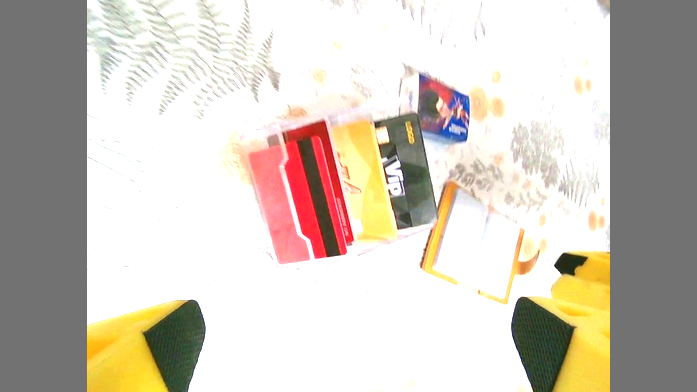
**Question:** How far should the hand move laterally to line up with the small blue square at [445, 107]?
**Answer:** Just about 8.9 cm right.

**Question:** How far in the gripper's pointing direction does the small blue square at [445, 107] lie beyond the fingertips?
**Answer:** That'd be 24.7 cm.

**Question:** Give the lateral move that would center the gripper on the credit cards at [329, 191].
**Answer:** I'd say 1.7 cm left.

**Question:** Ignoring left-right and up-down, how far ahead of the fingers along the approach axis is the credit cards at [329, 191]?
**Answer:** It's 12.5 cm.

